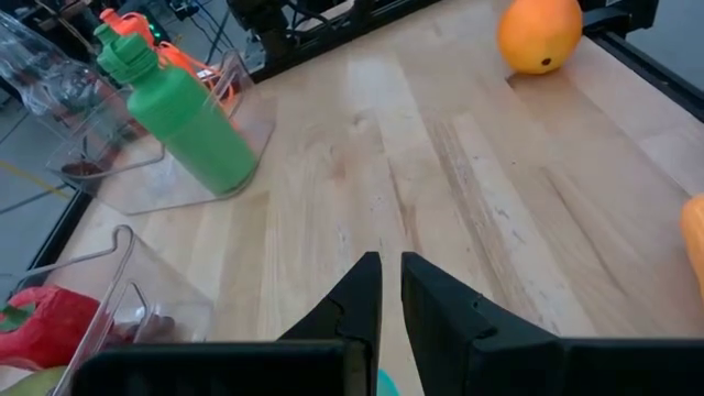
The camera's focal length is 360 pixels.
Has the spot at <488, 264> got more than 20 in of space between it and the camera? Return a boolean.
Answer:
False
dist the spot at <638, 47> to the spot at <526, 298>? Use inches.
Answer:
That's roughly 12.3 in.
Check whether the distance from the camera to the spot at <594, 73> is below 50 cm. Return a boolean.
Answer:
True
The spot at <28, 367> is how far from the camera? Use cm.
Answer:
Looks like 29.9 cm.
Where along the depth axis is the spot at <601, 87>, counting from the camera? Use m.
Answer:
It's 0.327 m away.
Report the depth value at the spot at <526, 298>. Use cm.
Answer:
Its depth is about 23.5 cm.
